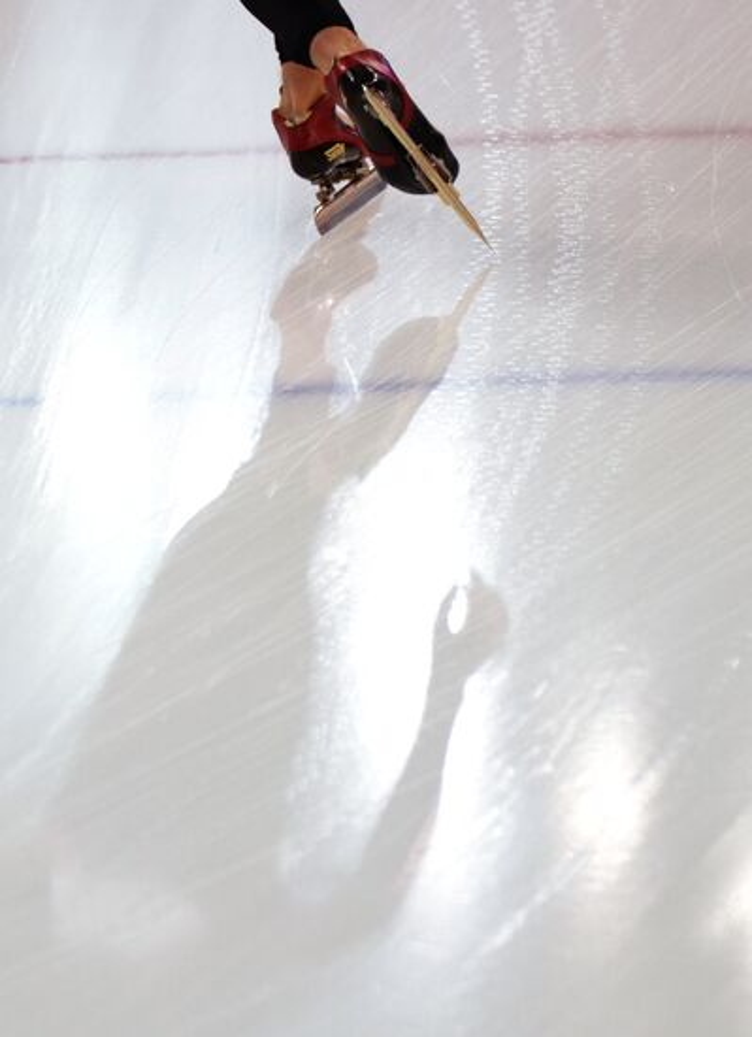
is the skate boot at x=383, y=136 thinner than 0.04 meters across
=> No
